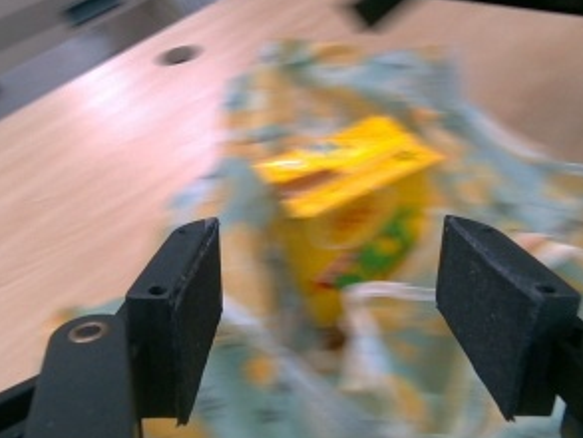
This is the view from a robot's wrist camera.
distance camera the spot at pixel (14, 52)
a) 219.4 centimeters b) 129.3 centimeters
b) 129.3 centimeters
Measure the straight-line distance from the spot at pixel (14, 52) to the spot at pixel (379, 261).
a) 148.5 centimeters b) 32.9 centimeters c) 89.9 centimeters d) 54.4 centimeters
a) 148.5 centimeters
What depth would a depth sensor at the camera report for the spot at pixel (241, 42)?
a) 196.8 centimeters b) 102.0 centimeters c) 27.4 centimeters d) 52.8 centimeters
d) 52.8 centimeters
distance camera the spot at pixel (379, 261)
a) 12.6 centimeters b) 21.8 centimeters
b) 21.8 centimeters
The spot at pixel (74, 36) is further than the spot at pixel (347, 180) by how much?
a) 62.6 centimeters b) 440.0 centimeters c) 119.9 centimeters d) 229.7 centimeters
c) 119.9 centimeters
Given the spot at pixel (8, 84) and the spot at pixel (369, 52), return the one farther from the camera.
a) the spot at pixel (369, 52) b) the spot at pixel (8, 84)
b) the spot at pixel (8, 84)
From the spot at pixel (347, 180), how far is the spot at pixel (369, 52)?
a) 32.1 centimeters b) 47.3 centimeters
a) 32.1 centimeters
